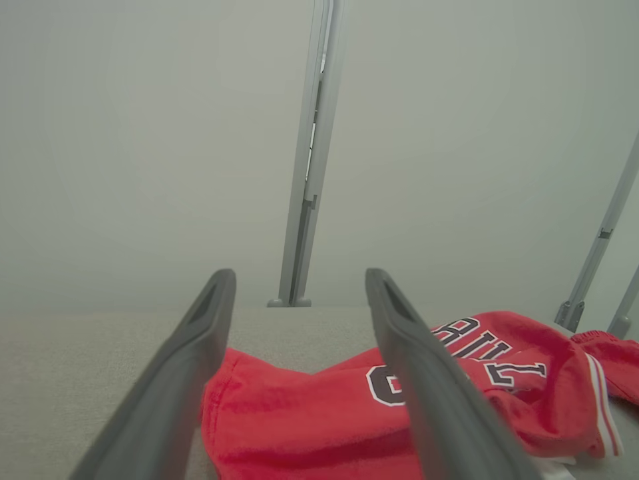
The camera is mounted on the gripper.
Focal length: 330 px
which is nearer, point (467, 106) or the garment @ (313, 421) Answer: Pretty sure it's the garment @ (313, 421).
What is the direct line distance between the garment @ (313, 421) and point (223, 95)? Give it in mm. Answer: About 598 mm, straight-line.
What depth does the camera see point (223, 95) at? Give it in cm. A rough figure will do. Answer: 63 cm.
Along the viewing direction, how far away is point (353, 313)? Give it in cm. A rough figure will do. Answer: It's roughly 51 cm from the lens.
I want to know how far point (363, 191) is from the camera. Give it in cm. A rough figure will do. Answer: 79 cm from the camera.
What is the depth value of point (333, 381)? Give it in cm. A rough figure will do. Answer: Estimated at 27 cm.
